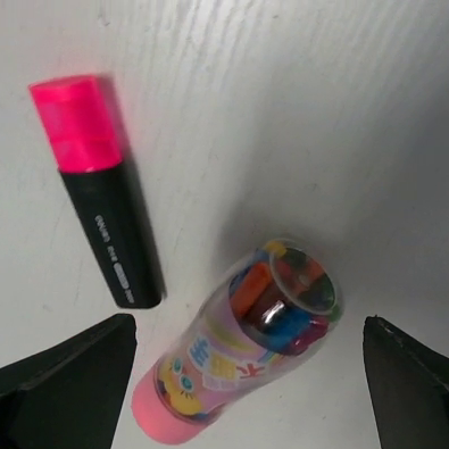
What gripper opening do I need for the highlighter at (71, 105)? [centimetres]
2.5 centimetres
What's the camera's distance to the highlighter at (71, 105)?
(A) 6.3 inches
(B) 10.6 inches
(A)
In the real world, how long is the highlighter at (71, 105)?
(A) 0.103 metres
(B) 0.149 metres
(A)
